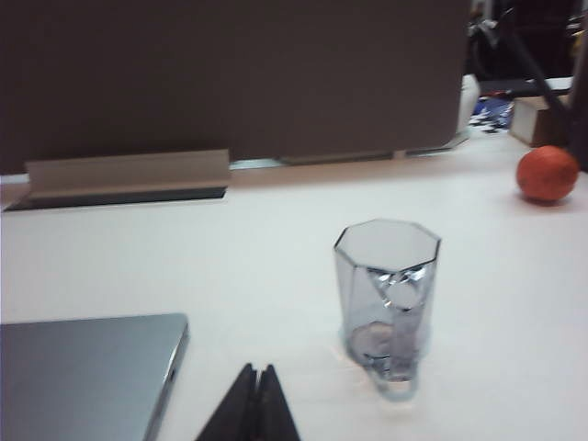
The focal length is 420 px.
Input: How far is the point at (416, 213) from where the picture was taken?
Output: 59 centimetres
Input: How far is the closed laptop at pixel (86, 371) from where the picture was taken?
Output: 34 centimetres
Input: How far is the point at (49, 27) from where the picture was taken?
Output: 66 centimetres
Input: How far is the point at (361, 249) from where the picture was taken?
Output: 35 centimetres
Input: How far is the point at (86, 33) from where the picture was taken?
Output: 67 centimetres
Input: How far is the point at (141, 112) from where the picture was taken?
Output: 73 centimetres
